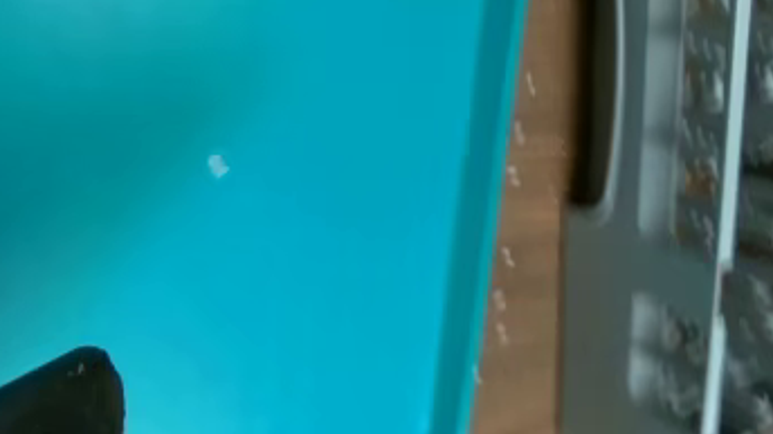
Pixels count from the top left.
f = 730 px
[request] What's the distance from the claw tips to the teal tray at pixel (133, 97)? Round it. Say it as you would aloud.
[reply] nine inches
